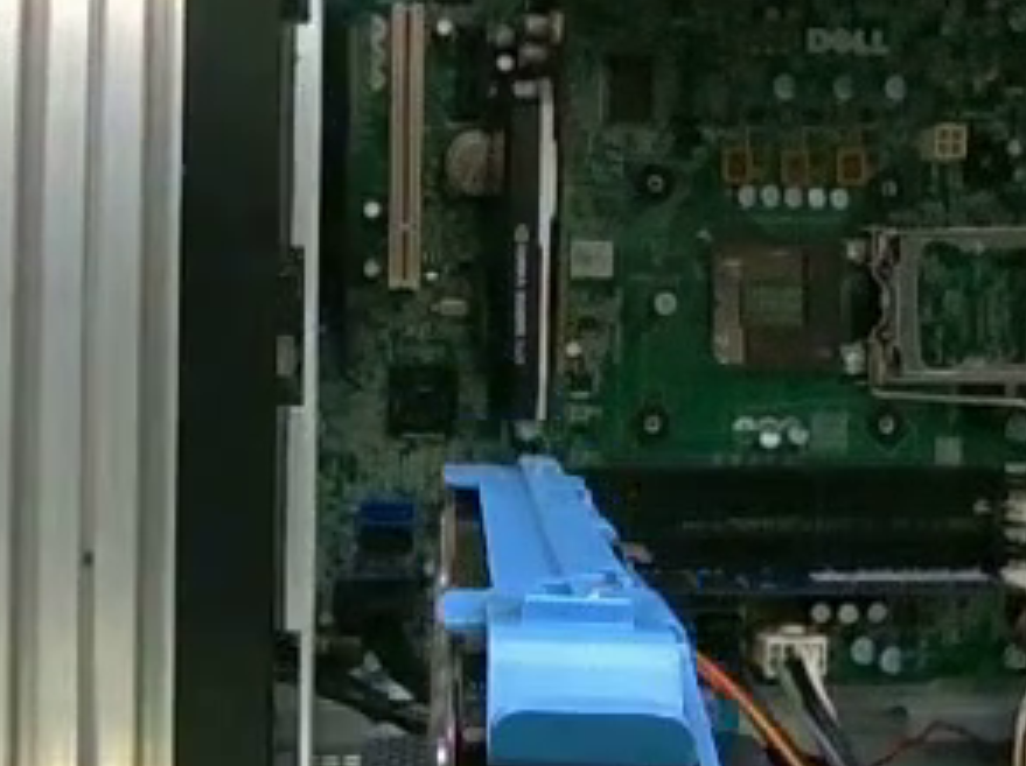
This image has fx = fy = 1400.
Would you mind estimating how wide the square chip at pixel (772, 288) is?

Probably around 0.040 meters.

